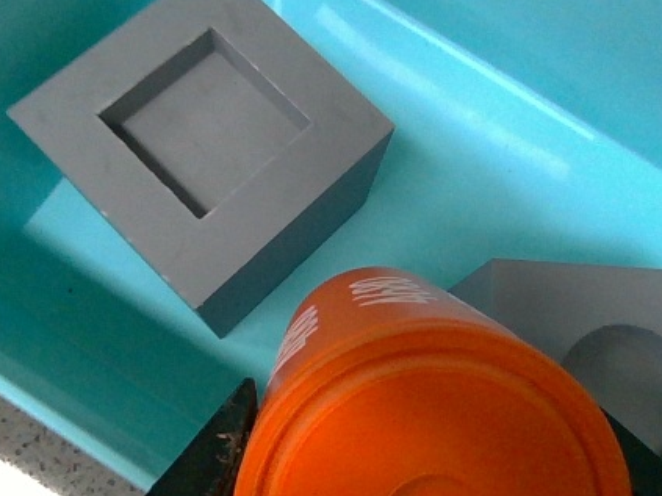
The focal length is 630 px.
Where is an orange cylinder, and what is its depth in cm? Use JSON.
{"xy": [432, 476], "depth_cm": 6.8}
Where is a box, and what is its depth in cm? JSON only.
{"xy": [598, 100], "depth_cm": 28.8}
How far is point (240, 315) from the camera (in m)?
0.251
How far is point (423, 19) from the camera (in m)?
0.308
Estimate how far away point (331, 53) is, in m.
0.304
